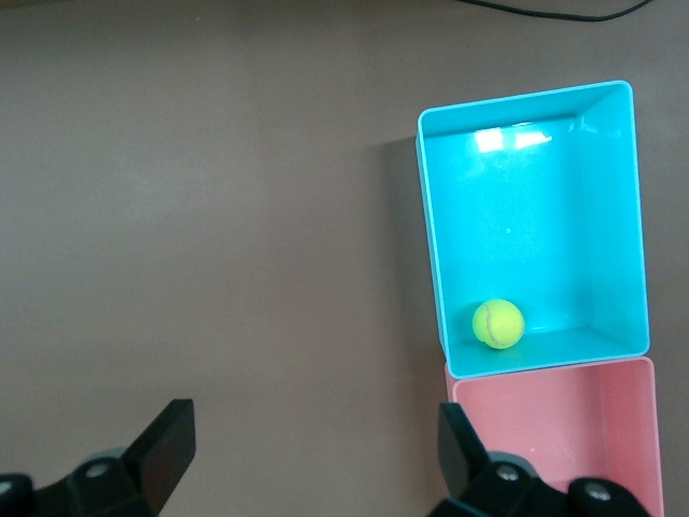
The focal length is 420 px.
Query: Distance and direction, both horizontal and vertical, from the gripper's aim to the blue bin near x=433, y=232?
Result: right: 11.3 cm / up: 5.5 cm
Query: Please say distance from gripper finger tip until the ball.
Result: 42.7 cm
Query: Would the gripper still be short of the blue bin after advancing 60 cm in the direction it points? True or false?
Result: false
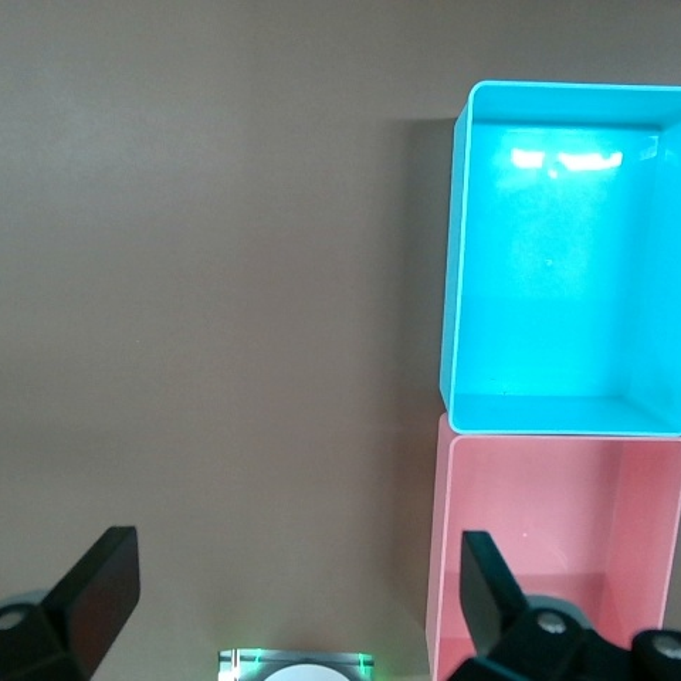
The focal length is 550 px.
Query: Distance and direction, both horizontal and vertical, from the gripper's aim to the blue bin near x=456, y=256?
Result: right: 12.4 cm / up: 10.0 cm
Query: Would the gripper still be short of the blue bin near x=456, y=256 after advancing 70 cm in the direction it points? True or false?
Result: false
